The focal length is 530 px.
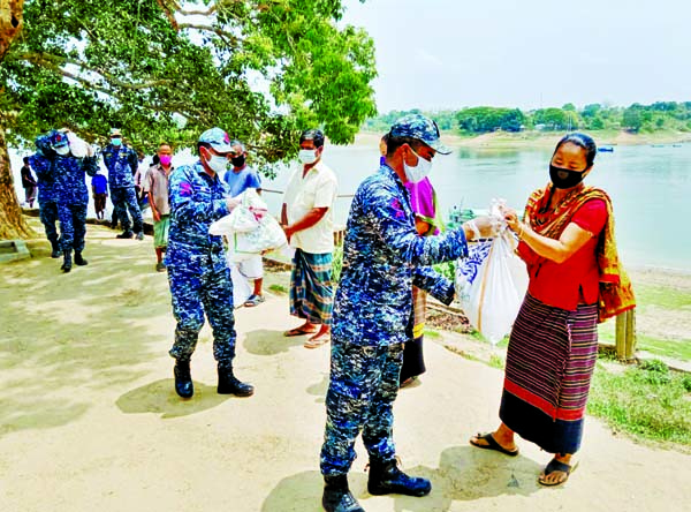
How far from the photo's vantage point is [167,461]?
9.62 ft

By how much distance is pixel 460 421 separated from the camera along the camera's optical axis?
3.41m

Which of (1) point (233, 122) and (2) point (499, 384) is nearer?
(2) point (499, 384)

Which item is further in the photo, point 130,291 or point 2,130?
point 2,130

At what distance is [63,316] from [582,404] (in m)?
4.80

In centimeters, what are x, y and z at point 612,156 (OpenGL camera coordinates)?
(3085, 1153, -6181)

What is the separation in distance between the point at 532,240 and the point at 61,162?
6.22m

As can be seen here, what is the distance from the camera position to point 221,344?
3611mm

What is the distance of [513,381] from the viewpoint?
2893mm

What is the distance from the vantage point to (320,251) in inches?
170

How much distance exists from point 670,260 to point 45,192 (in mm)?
18737

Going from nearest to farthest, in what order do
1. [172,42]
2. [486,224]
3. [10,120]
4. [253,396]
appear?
[486,224]
[253,396]
[172,42]
[10,120]

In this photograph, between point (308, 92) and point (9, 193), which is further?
point (9, 193)

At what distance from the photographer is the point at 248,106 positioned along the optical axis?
7840 millimetres

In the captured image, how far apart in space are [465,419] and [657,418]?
1.29m

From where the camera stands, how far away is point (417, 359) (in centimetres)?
364

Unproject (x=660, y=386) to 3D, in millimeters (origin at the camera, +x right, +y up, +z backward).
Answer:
(2614, -1085, -4434)

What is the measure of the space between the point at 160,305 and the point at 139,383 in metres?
1.88

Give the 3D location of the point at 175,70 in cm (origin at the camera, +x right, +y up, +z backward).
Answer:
(-252, 274, -791)

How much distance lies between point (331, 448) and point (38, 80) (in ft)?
28.1

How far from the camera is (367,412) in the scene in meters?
2.39

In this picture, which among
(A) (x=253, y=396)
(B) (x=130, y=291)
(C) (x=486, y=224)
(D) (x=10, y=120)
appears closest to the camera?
(C) (x=486, y=224)

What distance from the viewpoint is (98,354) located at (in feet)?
14.6
